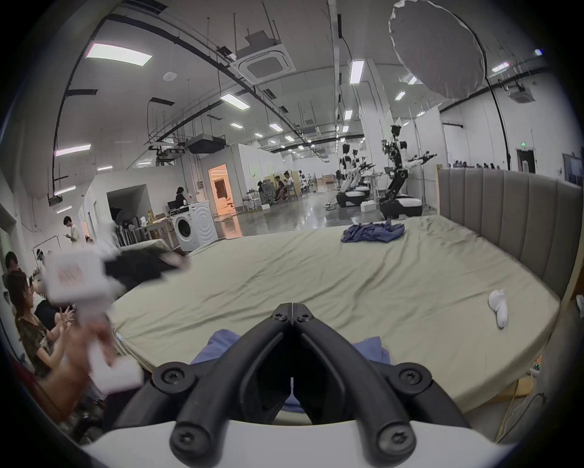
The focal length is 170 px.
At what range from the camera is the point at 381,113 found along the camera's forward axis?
4.631m

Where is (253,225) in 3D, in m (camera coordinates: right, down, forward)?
(-0.976, -0.216, 4.343)

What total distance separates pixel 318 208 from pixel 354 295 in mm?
4380

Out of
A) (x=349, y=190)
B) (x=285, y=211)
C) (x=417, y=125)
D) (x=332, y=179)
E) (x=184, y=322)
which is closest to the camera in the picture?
(x=184, y=322)

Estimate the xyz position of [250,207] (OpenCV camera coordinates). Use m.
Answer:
(-1.754, -1.139, 7.105)

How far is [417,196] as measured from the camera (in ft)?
10.423

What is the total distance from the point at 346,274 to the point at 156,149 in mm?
8288

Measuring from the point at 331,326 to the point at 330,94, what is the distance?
8.813 m

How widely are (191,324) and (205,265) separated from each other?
0.534m

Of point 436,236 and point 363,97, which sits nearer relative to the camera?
point 436,236

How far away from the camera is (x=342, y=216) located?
11.301 ft

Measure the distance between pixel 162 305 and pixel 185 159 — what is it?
27.800 feet

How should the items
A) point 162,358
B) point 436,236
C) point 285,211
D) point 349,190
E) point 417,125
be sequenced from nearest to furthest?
point 162,358, point 436,236, point 417,125, point 349,190, point 285,211

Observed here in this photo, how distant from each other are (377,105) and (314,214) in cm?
479.6

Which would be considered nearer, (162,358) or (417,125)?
(162,358)

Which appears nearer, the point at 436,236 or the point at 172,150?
the point at 436,236

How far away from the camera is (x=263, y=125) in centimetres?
731.8

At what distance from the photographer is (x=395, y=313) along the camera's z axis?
37.3cm

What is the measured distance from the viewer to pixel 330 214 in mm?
3902

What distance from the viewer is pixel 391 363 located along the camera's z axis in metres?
0.248

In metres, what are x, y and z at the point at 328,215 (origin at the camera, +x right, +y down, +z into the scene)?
(0.821, -0.423, 3.819)

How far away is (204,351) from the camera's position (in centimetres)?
33.4

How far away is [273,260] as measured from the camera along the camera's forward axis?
85.5cm
